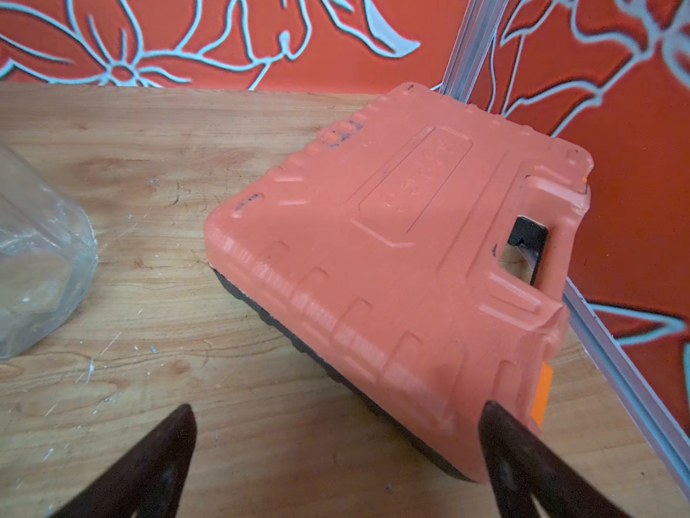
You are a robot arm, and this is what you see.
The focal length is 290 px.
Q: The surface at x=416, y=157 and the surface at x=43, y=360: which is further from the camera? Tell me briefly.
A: The surface at x=416, y=157, it's more distant.
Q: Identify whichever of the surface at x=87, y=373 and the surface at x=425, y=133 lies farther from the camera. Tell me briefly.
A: I'd go with the surface at x=425, y=133.
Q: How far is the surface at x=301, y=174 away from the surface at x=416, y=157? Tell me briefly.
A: I get 9.2 cm.
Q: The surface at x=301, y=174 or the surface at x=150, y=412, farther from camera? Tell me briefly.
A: The more distant is the surface at x=301, y=174.
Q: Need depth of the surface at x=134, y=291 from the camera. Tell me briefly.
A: 19.0 cm.
